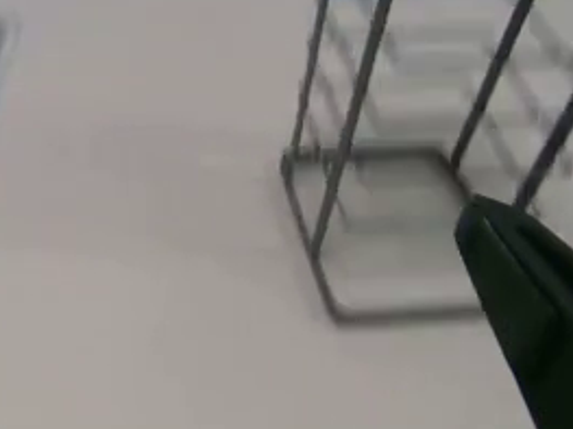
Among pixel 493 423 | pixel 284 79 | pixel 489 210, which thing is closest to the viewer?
pixel 489 210

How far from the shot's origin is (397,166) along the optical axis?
482 mm

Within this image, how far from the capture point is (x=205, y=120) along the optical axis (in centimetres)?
50.9

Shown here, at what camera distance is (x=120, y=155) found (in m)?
0.466

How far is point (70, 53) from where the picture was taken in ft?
1.877

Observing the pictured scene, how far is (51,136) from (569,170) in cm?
34.0

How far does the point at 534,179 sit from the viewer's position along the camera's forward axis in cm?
42.3

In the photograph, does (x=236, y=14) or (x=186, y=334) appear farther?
(x=236, y=14)

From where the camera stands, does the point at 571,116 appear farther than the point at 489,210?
Yes

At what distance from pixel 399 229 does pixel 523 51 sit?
290 mm

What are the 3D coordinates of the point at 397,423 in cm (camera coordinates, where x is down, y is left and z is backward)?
(9.4, -4.8, -32.8)

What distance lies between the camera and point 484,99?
46.4cm

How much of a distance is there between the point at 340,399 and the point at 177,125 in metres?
0.246

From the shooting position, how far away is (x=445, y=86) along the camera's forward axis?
580 millimetres

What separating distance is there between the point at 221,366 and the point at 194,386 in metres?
0.018

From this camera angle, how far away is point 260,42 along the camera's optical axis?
2.016 feet

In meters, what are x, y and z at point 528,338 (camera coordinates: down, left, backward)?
(0.019, -0.036, -0.116)

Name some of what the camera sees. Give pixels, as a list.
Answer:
- rack (473,86)
